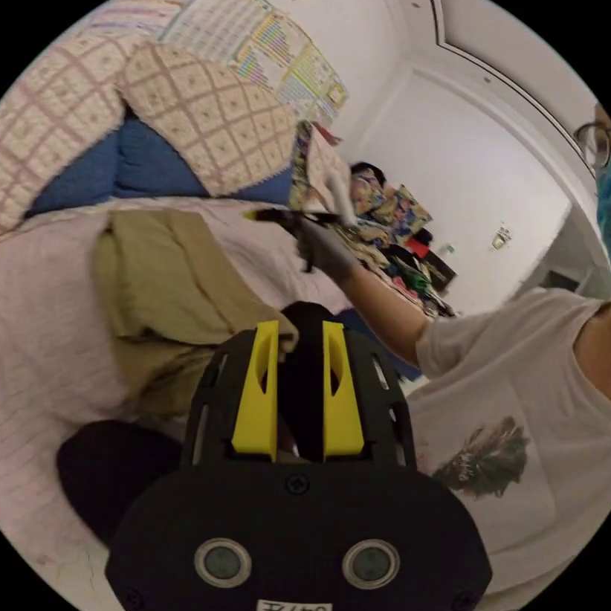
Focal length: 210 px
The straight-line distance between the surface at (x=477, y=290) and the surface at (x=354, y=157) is 3.00 m.
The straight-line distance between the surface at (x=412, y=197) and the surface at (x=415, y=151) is 0.84 m.
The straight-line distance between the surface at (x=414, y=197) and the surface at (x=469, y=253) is 1.25 m.
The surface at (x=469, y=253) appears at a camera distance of 2.75 m.
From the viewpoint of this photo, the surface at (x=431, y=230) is 2.93 m away.
